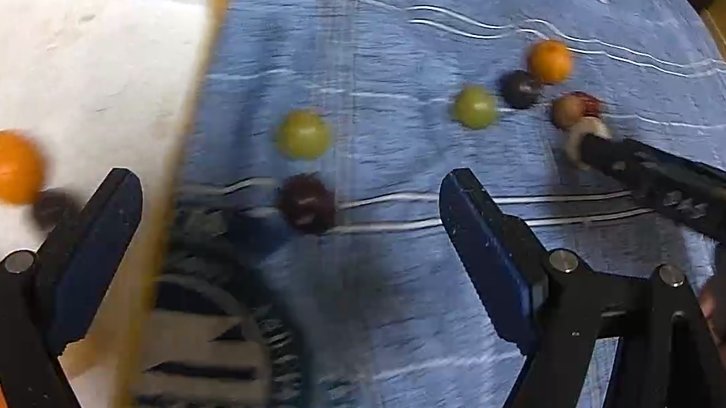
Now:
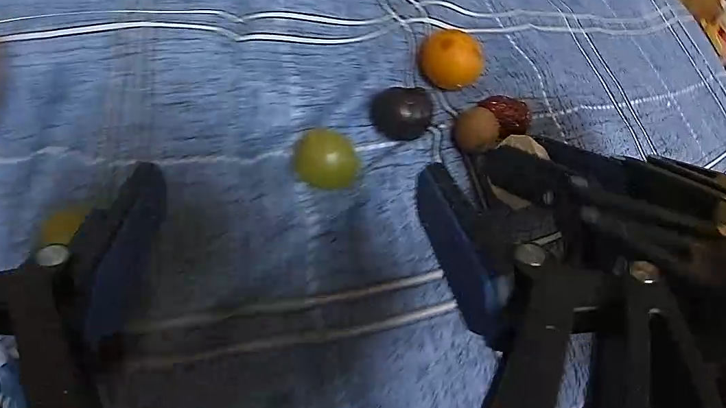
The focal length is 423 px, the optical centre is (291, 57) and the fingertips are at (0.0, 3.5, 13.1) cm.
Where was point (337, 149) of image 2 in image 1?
[483, 101]
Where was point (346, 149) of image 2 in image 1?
[489, 102]
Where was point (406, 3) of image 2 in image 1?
[520, 17]
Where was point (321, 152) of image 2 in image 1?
[472, 102]
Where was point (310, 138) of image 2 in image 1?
[465, 92]
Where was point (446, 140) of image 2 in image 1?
[547, 114]
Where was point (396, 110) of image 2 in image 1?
[518, 86]
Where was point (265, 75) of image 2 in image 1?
[432, 48]
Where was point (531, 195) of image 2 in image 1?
[601, 166]
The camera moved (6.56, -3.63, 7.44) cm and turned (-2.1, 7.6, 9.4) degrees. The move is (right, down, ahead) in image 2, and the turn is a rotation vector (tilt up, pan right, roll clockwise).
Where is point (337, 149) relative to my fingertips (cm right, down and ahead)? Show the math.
Same point in image 1: (483, 101)
Lens distortion: large, but it has little effect on this depth
With the camera's turn undone = (483, 101) rotated by (2.1, -7.6, -9.4) degrees = (422, 58)
Parallax in y = 58 - 149 = -91 px
Pixels from centre = 58 - 57 = 1 px
Depth = (focal length * move down - pixels from centre * move ahead) / parallax = (423 * (-3.63) - 1 * 7.44) / (-91) = (-1535.49 - 7.44) / (-91) = -1542.93 / (-91) = 17.0 cm
Right of the camera = (x - centre x) * depth / focal length = (337 - 291) * 17.0 / 423 = 1.8 cm
Down from the camera = (y - centre y) * depth / focal length = (149 - 57) * 17.0 / 423 = 3.7 cm
From the fingertips = (right, down, depth) - fingertips = (1.8, 3.7, 17.0) - (0.0, 3.5, 13.1) = (1.8, 0.2, 3.9) cm
Between the fingers? no
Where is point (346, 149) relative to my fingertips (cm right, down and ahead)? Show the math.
Same point in image 1: (489, 102)
Lens distortion: large, but it has little effect on this depth
With the camera's turn undone = (489, 102) rotated by (2.1, -7.6, -9.4) degrees = (427, 58)
Parallax in y = 58 - 149 = -91 px
Pixels from centre = 58 - 57 = 1 px
Depth = (focal length * move down - pixels from centre * move ahead) / parallax = (423 * (-3.63) - 1 * 7.44) / (-91) = (-1535.49 - 7.44) / (-91) = -1542.93 / (-91) = 17.0 cm
Right of the camera = (x - centre x) * depth / focal length = (346 - 291) * 17.0 / 423 = 2.2 cm
Down from the camera = (y - centre y) * depth / focal length = (149 - 57) * 17.0 / 423 = 3.7 cm
From the fingertips = (right, down, depth) - fingertips = (2.2, 3.7, 17.0) - (0.0, 3.5, 13.1) = (2.2, 0.2, 3.9) cm
Between the fingers? no
